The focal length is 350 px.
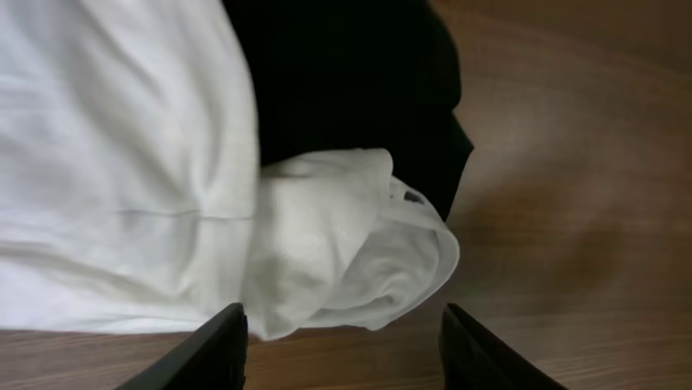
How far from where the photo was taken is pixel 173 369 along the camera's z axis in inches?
2.38

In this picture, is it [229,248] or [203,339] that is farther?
[229,248]

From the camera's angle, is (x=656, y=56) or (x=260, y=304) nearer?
(x=260, y=304)

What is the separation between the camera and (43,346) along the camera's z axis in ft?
0.620

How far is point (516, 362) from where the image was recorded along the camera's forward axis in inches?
2.48

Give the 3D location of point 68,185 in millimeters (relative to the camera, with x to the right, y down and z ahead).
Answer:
(-116, -4, 145)

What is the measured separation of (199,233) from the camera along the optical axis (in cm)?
15.8

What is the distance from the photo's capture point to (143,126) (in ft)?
0.490

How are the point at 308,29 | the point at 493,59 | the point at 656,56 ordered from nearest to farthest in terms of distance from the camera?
the point at 308,29
the point at 493,59
the point at 656,56

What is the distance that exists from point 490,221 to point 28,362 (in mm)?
305

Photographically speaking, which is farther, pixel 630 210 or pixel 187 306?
pixel 630 210

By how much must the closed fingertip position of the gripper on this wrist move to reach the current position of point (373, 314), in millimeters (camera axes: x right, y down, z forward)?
(16, 32, 100)

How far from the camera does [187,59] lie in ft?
0.480

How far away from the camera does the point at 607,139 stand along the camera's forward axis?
302 mm

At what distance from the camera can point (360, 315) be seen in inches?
7.59

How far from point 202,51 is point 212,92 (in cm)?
1.7

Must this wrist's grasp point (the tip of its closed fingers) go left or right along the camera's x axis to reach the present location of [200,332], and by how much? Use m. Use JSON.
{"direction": "left", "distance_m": 0.030}

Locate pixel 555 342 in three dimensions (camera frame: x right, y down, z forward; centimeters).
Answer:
(19.5, 13.7, 32.5)

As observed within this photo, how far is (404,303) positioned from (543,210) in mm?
165

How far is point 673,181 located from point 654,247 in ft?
0.221

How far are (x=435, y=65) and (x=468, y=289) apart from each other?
172 millimetres

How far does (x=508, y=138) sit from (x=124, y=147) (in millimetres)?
249

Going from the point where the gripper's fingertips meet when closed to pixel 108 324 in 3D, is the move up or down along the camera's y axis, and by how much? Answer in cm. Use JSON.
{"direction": "down", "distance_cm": 2.7}

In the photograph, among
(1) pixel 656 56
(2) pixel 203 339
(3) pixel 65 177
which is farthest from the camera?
(1) pixel 656 56

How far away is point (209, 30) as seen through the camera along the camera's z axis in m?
0.146

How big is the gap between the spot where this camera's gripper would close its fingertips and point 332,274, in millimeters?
71

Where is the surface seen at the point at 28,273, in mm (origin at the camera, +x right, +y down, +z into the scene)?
(-135, 33, 147)
